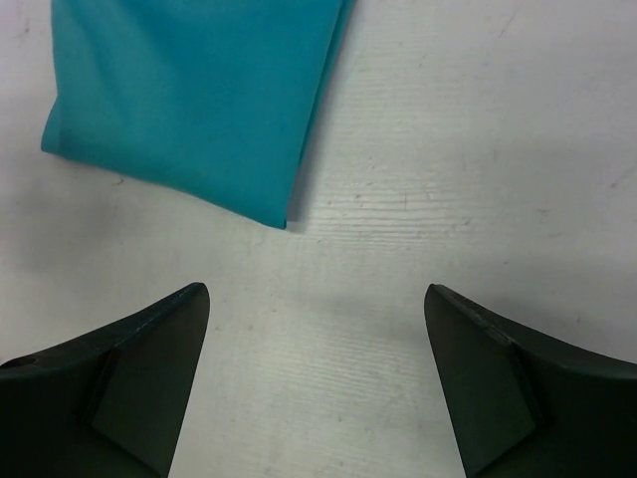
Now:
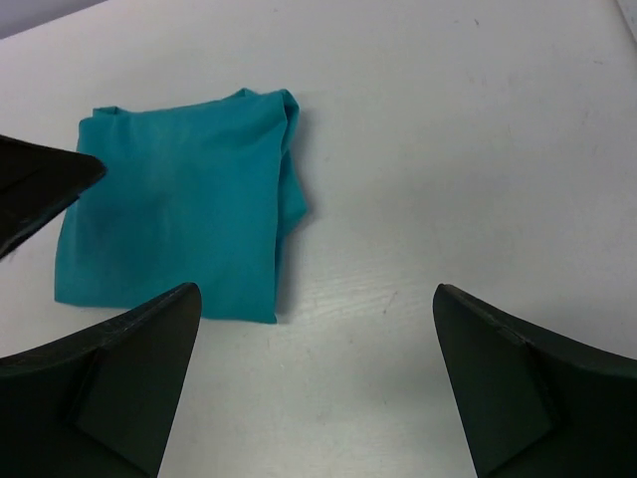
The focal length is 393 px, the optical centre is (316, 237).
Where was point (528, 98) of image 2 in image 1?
out of view
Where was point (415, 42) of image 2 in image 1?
out of view
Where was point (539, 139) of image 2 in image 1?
out of view
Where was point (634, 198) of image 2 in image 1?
out of view
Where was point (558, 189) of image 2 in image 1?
out of view
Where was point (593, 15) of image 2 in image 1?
out of view
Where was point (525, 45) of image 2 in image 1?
out of view
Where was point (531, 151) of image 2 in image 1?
out of view
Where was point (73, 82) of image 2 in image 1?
out of view
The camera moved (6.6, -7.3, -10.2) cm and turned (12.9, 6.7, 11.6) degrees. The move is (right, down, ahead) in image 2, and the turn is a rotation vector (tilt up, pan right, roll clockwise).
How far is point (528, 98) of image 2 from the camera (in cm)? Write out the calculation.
Match in image 1: out of view, so can't triangulate
Depth by eye ≈ 32.3 cm
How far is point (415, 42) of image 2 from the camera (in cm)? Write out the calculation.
Match in image 1: out of view, so can't triangulate
Depth by eye ≈ 35.8 cm
